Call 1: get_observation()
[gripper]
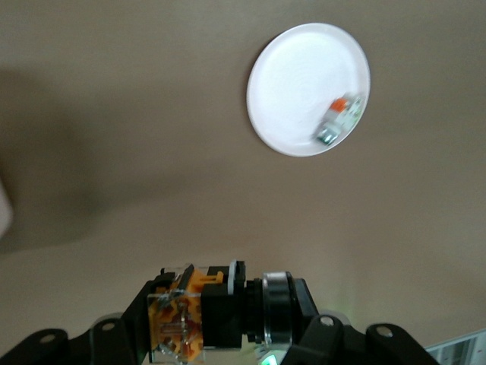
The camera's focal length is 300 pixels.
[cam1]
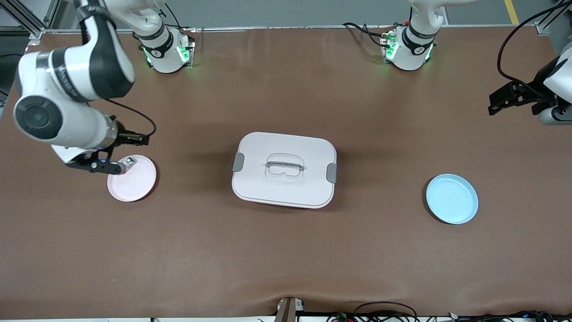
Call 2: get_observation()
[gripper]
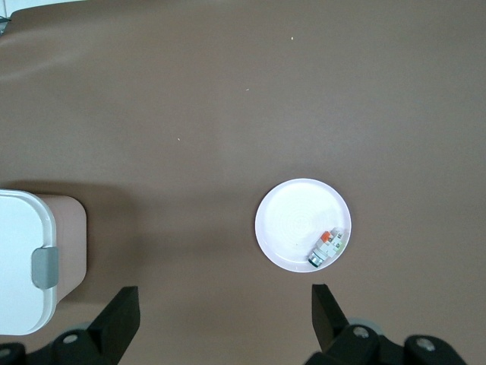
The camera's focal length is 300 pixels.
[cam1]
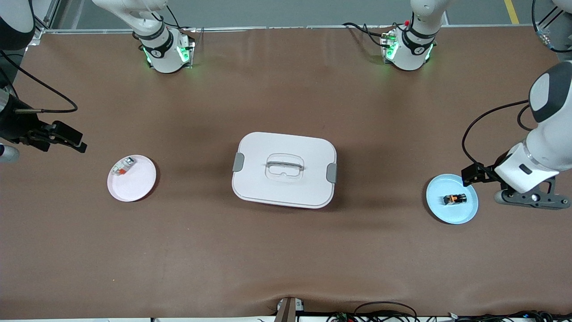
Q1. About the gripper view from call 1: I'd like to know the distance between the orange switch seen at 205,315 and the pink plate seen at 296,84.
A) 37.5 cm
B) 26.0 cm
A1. A)

